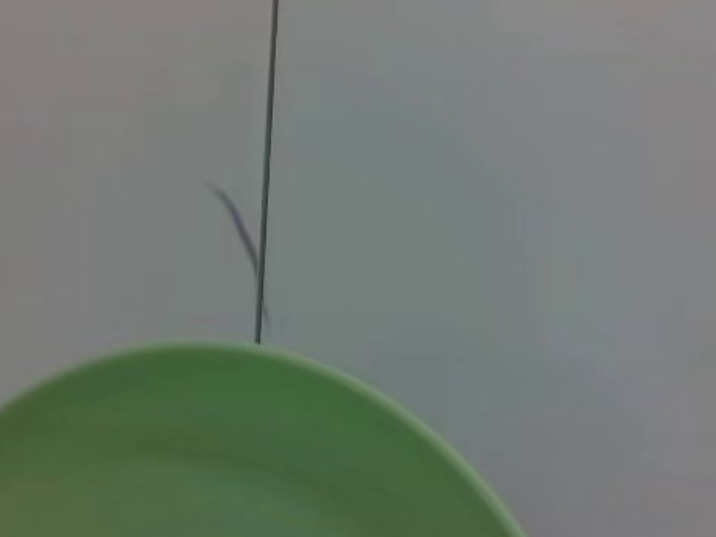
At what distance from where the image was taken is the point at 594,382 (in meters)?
0.445

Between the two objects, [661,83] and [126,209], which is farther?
[126,209]

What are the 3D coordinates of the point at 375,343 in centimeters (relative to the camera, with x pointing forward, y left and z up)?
(48.3, -0.9, -3.8)

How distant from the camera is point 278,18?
22.41 inches

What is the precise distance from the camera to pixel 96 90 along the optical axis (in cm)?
59.2

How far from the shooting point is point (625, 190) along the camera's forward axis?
0.471 m

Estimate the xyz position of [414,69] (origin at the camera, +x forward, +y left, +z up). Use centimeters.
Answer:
(52.9, -3.1, 11.0)

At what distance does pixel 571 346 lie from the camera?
453 mm

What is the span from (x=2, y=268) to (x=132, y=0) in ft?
0.610

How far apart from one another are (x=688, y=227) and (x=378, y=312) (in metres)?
0.156

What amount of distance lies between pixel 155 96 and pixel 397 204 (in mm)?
175

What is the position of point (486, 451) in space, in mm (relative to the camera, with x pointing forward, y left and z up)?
(449, -61, -87)

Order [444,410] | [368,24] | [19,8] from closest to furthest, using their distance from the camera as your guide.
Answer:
[444,410], [368,24], [19,8]

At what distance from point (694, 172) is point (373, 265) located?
164 mm

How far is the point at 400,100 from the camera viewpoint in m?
0.525

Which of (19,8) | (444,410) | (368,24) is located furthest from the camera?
(19,8)

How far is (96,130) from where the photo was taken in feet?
1.915

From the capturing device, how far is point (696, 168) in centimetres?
46.4

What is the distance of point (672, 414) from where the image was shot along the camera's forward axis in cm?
43.0

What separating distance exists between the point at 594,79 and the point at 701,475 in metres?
0.206

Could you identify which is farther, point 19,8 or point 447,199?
point 19,8

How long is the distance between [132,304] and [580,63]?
0.281 m
